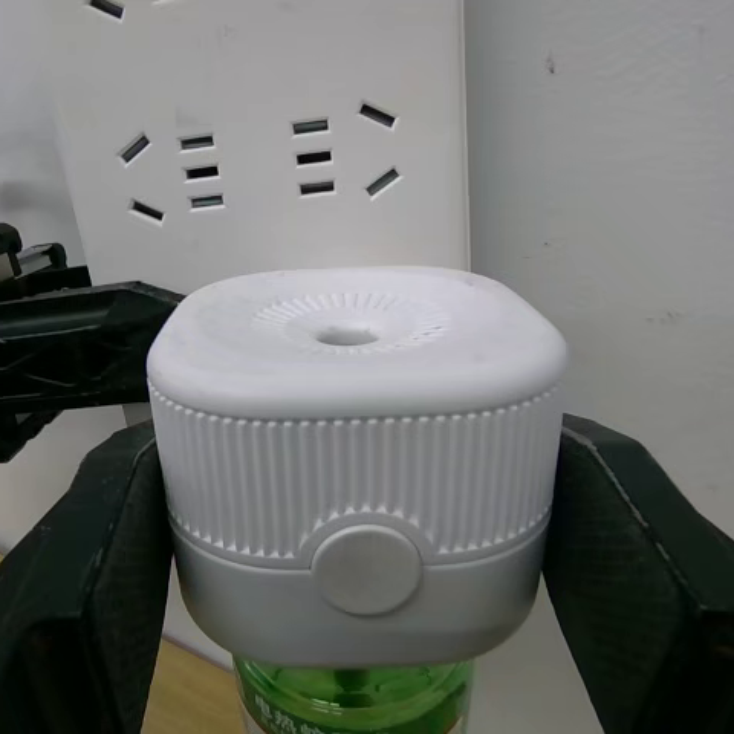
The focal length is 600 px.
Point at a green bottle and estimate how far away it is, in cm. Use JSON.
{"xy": [352, 705], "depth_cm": 8.5}
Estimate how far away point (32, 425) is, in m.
0.148
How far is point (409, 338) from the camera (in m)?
0.079
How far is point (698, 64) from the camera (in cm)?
13.7
